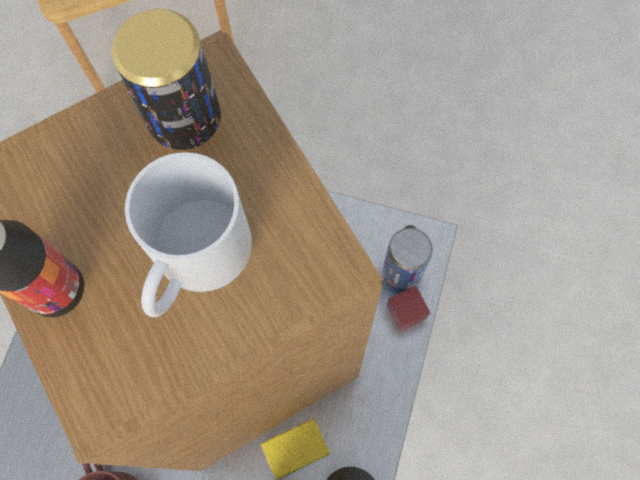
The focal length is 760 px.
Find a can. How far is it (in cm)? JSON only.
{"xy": [167, 77], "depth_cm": 55.5}
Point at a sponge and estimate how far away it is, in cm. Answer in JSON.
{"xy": [295, 449], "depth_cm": 112.3}
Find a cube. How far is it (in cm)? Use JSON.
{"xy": [408, 308], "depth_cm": 116.5}
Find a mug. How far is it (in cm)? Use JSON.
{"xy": [104, 477], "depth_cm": 113.6}
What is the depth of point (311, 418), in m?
1.165
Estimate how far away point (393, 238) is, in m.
1.122
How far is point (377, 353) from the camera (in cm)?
119.3
